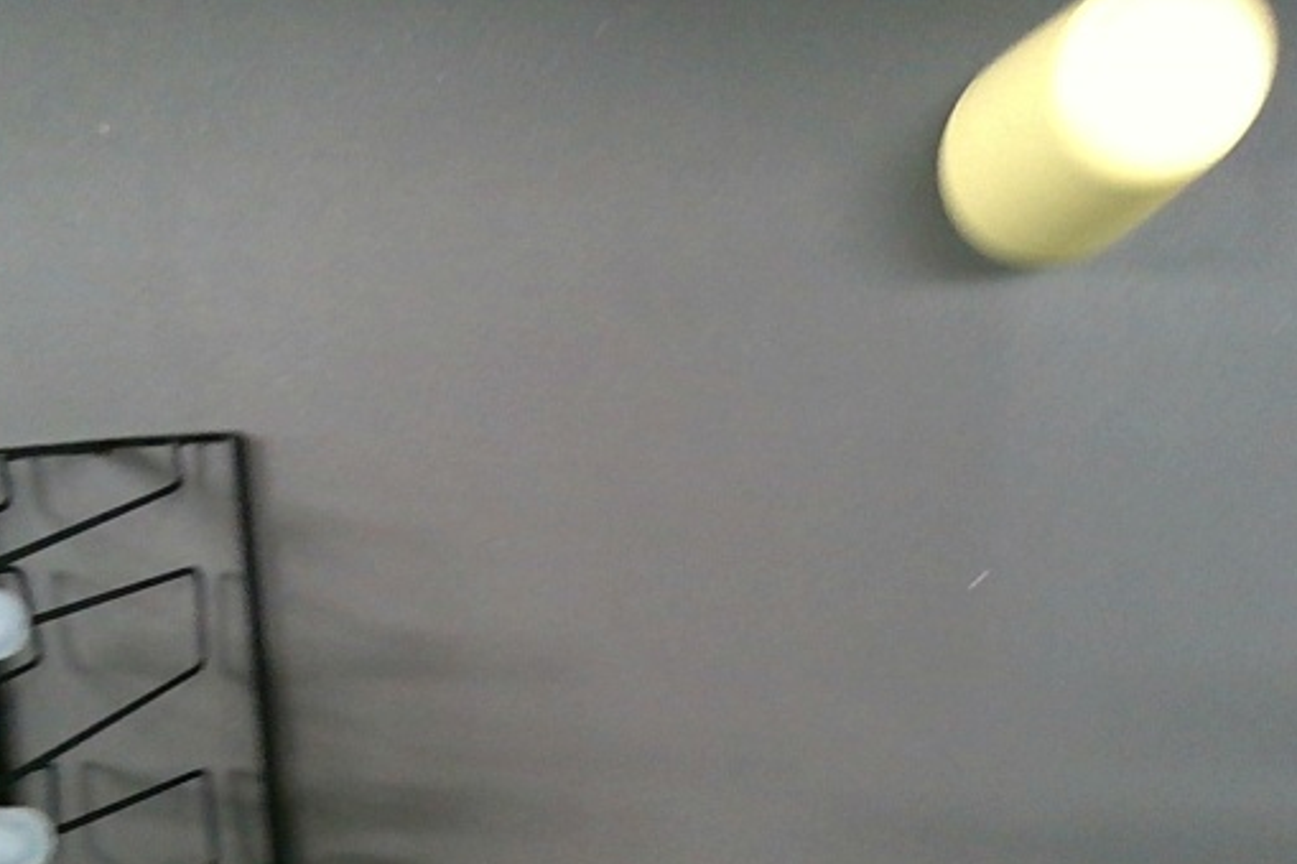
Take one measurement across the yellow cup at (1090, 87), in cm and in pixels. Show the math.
Actual size ≈ 6.4 cm
Endpoints: (1042, 23), (1174, 198)
Size in pixels = √((1174 − 1042)² + (198 − 23)²) = 219 px
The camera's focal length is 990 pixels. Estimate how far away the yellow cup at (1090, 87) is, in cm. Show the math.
Distance from the camera = focal length × actual size / size in pixels = 990 × 6.4 / 219 = 28.9 cm
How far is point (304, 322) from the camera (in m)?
0.40
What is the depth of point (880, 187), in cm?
35.9
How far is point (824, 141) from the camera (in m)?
0.36
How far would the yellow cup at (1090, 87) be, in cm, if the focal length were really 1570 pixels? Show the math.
Distance from the camera = focal length × actual size / size in pixels = 1570 × 6.4 / 219 = 45.9 cm
